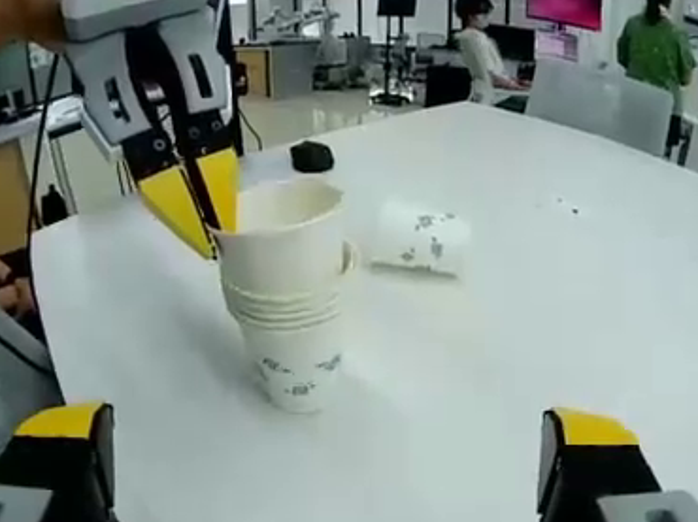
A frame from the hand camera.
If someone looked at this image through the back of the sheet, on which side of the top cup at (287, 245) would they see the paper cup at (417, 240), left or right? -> Left
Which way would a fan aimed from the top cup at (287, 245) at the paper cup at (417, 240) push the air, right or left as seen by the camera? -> Right
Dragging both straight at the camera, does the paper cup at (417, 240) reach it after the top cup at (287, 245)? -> Yes
